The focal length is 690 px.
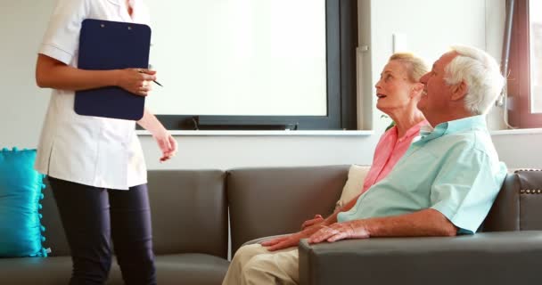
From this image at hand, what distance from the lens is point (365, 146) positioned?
3631mm

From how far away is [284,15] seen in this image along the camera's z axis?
360 centimetres

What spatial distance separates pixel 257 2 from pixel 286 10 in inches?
6.5

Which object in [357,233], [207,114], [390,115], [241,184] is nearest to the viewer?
[357,233]

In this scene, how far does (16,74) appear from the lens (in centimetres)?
321

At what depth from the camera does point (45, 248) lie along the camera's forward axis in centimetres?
281

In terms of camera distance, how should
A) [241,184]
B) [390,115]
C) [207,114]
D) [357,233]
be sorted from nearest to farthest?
[357,233] < [390,115] < [241,184] < [207,114]

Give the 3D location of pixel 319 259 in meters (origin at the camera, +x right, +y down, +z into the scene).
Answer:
(0.10, 0.25, 1.46)

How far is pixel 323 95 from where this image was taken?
370cm

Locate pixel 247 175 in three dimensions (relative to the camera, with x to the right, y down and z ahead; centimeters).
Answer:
(-10, 15, 298)

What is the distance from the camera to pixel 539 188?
183cm

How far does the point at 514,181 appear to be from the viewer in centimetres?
182

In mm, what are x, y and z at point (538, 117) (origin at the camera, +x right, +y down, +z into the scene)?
(1389, -132, 3553)

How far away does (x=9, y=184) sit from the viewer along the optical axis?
8.90ft

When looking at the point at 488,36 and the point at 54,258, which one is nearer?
the point at 54,258

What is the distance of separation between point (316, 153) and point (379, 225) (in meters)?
1.86

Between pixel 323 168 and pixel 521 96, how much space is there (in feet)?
4.29

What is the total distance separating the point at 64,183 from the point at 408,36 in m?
2.40

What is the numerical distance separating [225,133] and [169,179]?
20.5 inches

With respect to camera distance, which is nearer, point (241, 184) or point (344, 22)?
point (241, 184)

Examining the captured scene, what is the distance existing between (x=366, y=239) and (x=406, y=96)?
1.00 metres

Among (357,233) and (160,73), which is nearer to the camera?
(357,233)

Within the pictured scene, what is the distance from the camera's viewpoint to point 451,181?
1.76 meters
